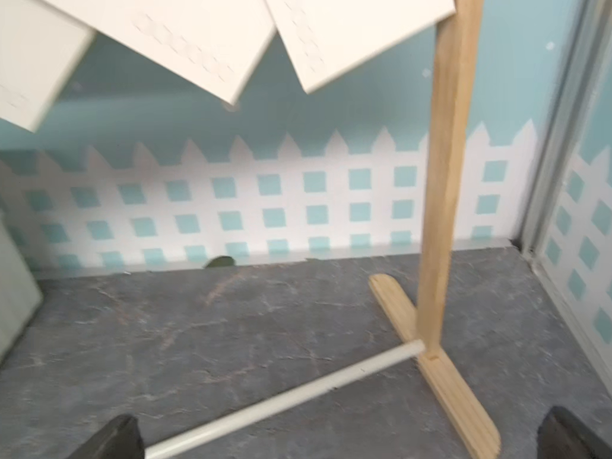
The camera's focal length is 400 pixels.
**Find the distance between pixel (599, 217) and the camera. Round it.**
about 43 centimetres

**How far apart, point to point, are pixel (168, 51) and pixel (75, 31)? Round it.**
about 4 centimetres

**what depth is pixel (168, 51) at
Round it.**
about 19 centimetres

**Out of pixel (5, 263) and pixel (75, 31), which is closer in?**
pixel (75, 31)

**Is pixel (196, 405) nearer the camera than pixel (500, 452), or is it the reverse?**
pixel (500, 452)

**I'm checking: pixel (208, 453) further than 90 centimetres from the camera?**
no

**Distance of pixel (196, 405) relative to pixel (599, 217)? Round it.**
about 48 centimetres

